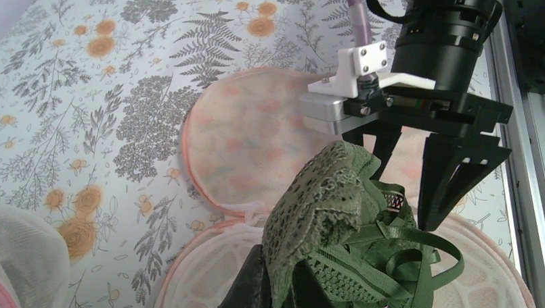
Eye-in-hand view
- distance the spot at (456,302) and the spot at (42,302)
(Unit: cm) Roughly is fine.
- 37 centimetres
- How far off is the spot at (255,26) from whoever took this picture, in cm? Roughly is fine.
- 44 centimetres
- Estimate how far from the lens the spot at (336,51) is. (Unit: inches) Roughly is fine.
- 16 inches
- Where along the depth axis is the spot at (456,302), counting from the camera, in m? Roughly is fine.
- 0.27 metres
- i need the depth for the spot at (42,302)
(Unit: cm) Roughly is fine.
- 25 centimetres
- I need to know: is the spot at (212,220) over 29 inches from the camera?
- No
